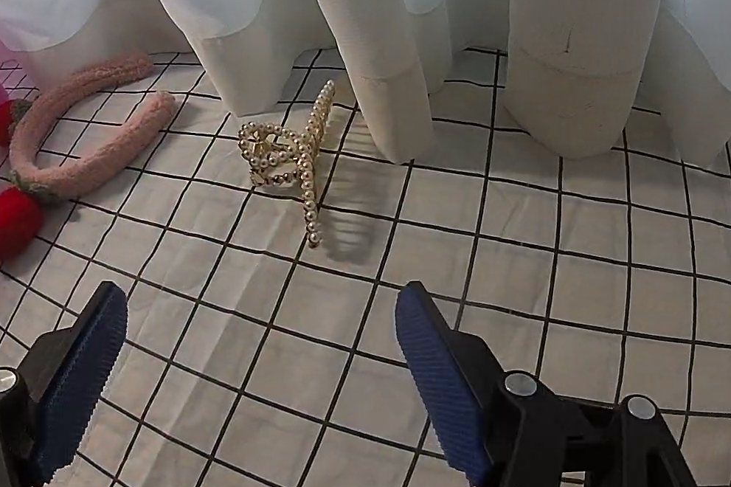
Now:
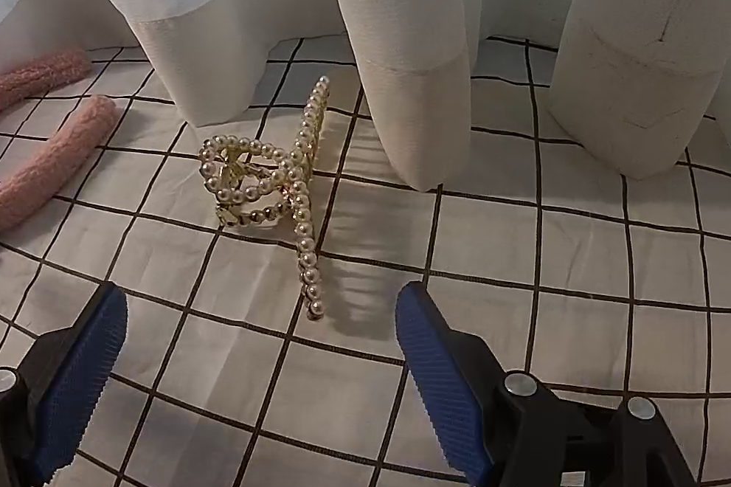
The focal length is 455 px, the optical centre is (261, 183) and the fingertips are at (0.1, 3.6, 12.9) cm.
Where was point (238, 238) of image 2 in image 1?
[264, 195]
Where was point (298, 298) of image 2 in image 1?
[303, 235]
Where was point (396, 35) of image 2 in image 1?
[362, 53]
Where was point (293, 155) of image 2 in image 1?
[303, 135]
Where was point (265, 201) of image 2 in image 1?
[283, 169]
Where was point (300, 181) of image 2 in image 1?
[307, 154]
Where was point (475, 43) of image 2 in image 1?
[446, 55]
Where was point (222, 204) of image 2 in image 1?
[254, 169]
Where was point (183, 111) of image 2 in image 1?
[227, 104]
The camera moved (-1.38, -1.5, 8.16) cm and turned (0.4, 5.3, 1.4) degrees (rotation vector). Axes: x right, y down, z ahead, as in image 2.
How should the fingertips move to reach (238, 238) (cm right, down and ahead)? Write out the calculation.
Match in image 1: (264, 195)
Lens distortion: small
With the camera's turn undone = (264, 195) rotated by (-0.4, -5.3, -1.4) degrees = (222, 199)
Parallax in y = 199 - 238 = -39 px
Pixels from centre = 199 - 183 = 16 px
Depth = (focal length × move down - pixels from centre × move ahead) / parallax = (455 × (-1.5) - 16 × 8.16) / (-39) = (-682.5 - 130.56) / (-39) = -813.06 / (-39) = 20.8 cm
Right of the camera = (x - centre x) × depth / focal length = (238 - 261) × 20.8 / 455 = -1.1 cm
Down from the camera = (y - centre y) × depth / focal length = (238 - 183) × 20.8 / 455 = 2.5 cm
From the fingertips = (right, down, depth) - fingertips = (-1.1, 2.5, 20.8) - (0.1, 3.6, 12.9) = (-1.2, -1.1, 7.9) cm
Between the fingers? no
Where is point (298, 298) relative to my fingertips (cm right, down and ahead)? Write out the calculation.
Match in image 1: (303, 235)
Lens distortion: small
With the camera's turn undone = (303, 235) rotated by (-0.4, -5.3, -1.4) degrees = (262, 237)
Parallax in y = 237 - 298 = -61 px
Pixels from centre = 237 - 183 = 54 px
Depth = (focal length × move down - pixels from centre × move ahead) / parallax = (455 × (-1.5) - 54 × 8.16) / (-61) = (-682.5 - 440.64) / (-61) = -1123.14 / (-61) = 18.4 cm
Right of the camera = (x - centre x) × depth / focal length = (298 - 261) × 18.4 / 455 = 1.5 cm
Down from the camera = (y - centre y) × depth / focal length = (298 - 183) × 18.4 / 455 = 4.7 cm
From the fingertips = (right, down, depth) - fingertips = (1.5, 4.7, 18.4) - (0.1, 3.6, 12.9) = (1.4, 1.1, 5.5) cm
Between the fingers? no
